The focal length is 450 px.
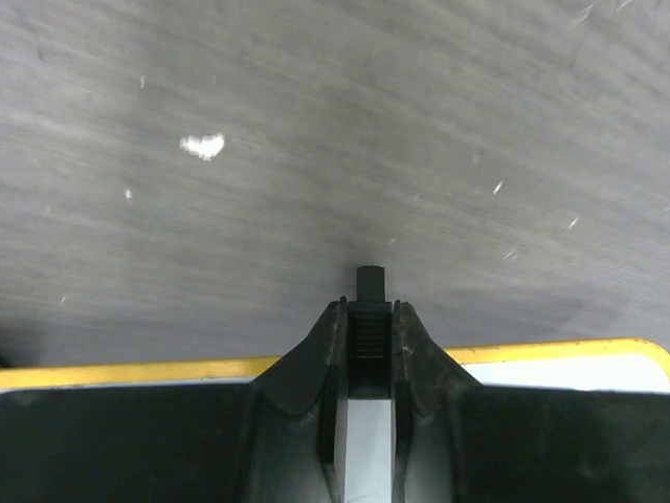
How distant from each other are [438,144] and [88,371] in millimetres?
124

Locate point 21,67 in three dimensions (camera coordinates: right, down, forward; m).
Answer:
(-0.067, -0.039, 0.102)

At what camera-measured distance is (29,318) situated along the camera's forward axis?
6.48 inches

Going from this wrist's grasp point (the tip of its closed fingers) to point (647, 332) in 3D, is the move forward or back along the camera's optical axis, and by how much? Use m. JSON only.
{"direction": "forward", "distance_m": 0.056}

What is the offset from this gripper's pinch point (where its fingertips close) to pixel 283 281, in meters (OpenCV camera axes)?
(-0.028, -0.008, 0.010)

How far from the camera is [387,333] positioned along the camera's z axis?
0.14m

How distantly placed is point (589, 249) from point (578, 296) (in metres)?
0.03

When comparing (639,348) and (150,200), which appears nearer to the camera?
(150,200)

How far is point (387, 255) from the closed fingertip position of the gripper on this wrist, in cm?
1.9

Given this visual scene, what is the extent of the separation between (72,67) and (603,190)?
0.15 meters

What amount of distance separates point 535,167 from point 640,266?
0.254 ft

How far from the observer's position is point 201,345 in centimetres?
18.4

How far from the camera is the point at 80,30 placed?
9.7 cm

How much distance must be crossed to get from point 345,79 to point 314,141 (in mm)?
19

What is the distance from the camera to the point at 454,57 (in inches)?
4.08

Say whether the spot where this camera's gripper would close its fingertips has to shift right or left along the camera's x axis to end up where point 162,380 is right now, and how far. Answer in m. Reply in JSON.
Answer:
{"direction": "left", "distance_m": 0.064}

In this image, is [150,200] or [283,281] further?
[283,281]

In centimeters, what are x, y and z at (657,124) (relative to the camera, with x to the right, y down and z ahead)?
(9.1, -3.6, 11.9)

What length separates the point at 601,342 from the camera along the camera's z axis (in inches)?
6.04

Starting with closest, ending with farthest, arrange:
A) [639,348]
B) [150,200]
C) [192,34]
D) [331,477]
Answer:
[331,477]
[192,34]
[150,200]
[639,348]

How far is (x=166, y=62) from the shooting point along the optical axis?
10.2 centimetres

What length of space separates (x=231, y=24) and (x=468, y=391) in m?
0.09

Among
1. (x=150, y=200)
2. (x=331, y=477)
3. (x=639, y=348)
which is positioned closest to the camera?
(x=331, y=477)

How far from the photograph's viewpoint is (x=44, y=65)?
10.2cm

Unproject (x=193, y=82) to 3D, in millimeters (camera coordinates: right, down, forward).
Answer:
(-32, -38, 106)

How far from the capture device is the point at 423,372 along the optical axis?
0.08 metres

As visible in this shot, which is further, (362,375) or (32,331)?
(32,331)
